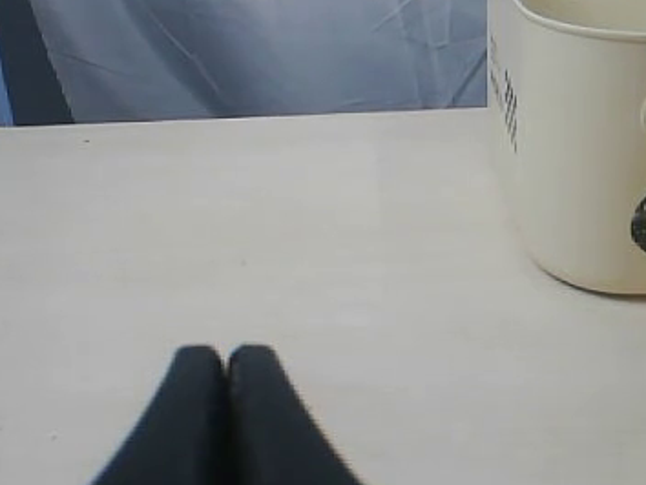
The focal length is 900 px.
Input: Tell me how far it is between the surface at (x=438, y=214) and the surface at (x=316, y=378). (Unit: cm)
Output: 16.7
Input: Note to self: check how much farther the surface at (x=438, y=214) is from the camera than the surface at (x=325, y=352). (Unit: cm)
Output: 11.1
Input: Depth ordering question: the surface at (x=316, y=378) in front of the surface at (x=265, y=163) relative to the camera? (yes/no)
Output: yes
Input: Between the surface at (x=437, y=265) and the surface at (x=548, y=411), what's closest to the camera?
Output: surface at (x=548, y=411)
